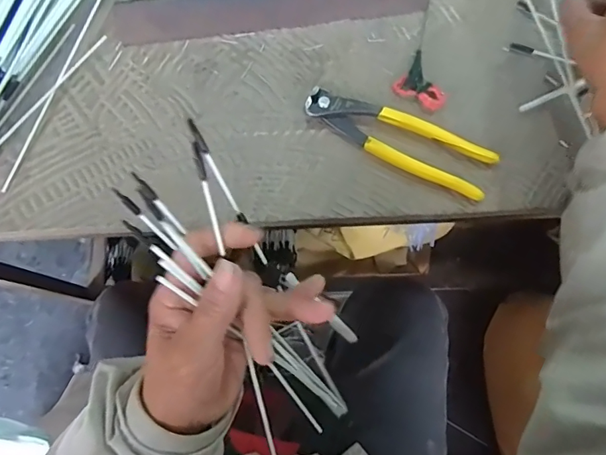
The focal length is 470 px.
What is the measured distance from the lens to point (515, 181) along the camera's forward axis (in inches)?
15.62

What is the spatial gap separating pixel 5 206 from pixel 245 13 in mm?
271

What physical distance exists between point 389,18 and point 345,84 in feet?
0.278

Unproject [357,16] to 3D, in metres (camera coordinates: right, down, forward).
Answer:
(0.051, -0.200, 0.443)

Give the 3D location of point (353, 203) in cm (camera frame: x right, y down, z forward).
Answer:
(4.1, -1.9, 38.5)

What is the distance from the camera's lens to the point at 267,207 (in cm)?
38.8

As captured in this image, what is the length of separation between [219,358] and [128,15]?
1.100 feet

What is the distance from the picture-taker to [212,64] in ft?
1.399

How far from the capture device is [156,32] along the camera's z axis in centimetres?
43.0

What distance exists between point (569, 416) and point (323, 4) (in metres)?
0.384

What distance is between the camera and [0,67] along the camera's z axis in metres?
0.388

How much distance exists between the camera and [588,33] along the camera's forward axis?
1.170 ft

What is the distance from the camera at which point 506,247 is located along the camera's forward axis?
1110 mm

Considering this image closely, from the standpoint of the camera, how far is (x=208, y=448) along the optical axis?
0.283m

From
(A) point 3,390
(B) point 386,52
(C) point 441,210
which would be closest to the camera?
(C) point 441,210

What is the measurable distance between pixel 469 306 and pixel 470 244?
153 mm

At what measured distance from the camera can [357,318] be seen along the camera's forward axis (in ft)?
2.095

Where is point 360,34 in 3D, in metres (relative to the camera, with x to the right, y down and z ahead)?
(0.054, -0.181, 0.438)

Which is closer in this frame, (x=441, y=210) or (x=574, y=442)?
(x=574, y=442)

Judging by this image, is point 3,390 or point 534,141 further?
point 3,390

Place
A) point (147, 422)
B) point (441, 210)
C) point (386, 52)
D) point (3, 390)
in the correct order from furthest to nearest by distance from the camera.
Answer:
point (3, 390) > point (386, 52) > point (441, 210) > point (147, 422)

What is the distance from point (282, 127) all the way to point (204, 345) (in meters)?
0.227

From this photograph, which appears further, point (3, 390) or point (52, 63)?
point (3, 390)
